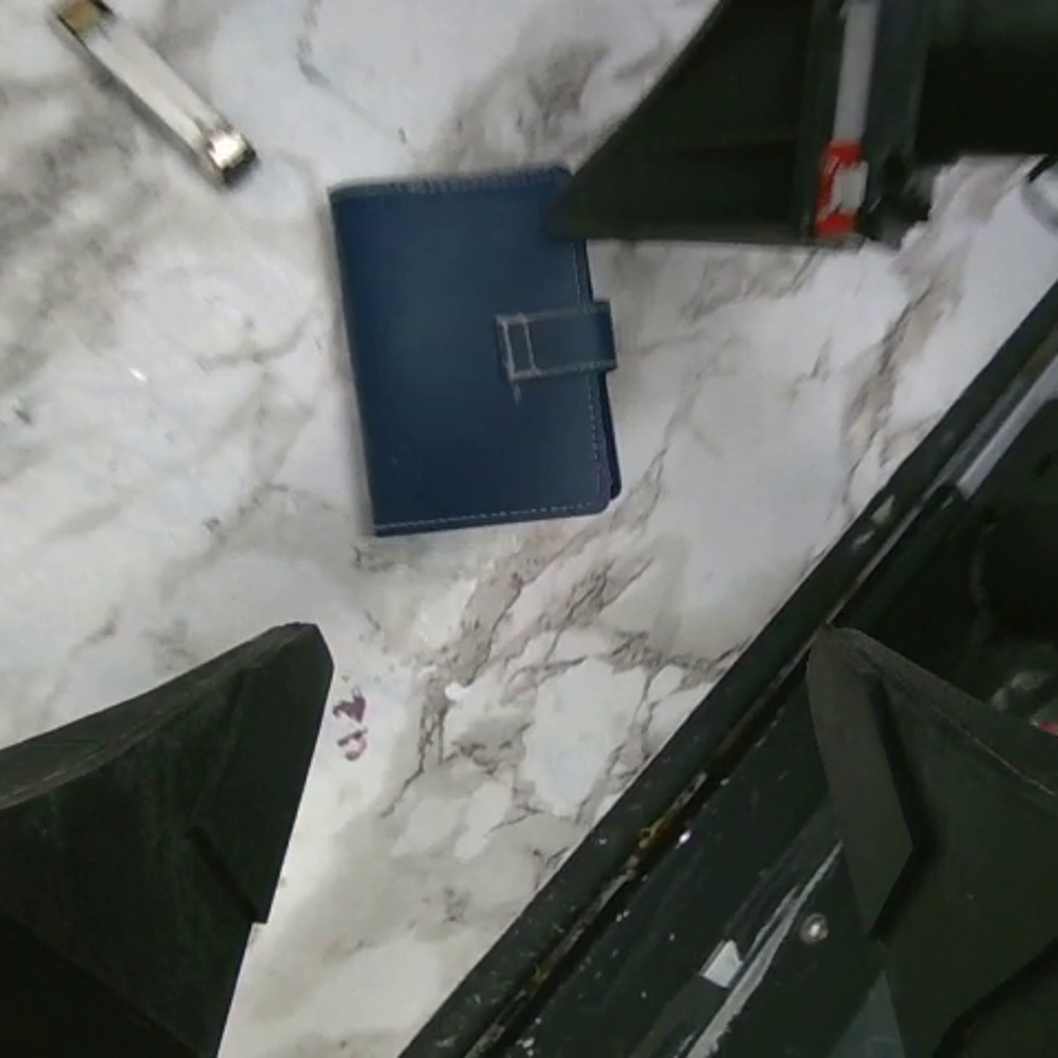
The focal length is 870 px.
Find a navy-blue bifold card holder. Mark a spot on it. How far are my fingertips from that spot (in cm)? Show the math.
Where the fingertips would meet: at (565, 649), depth ≈ 14.9 cm
Navy-blue bifold card holder: at (481, 347), depth ≈ 25.8 cm
Forward = object depth − fingertip depth = 25.8 − 14.9 = 10.9 cm
Right of the fingertips ≈ -3.0 cm
Down from the fingertips ≈ -7.6 cm
Straight-line distance = √(forward² + right² + down²) = √(10.9² + (-3.0)² + (-7.6)²) = 13.6 cm
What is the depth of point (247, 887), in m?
0.119
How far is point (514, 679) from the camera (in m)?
0.292
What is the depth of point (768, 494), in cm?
34.5
